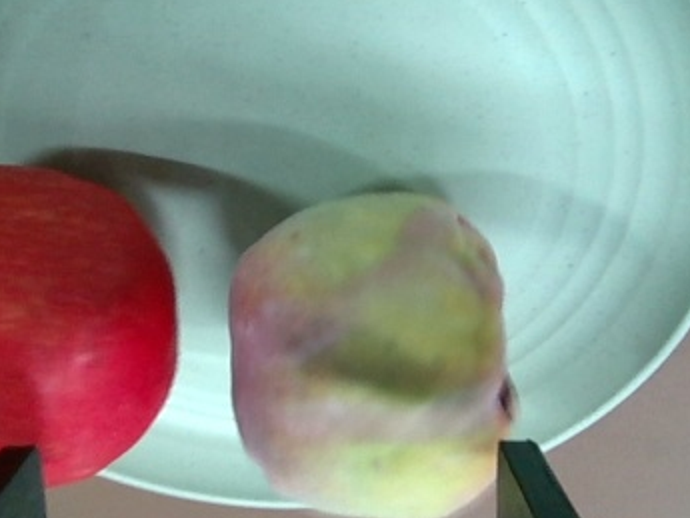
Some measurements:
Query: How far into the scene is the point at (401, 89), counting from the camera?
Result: 18.1 cm.
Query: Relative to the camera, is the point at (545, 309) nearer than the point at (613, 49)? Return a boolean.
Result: False
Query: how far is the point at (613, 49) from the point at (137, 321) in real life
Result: 12.1 cm.
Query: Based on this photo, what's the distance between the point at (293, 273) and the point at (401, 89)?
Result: 5.1 cm.
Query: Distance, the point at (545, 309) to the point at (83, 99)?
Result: 13.5 cm.
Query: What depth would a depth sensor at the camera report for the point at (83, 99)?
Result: 18.4 cm.
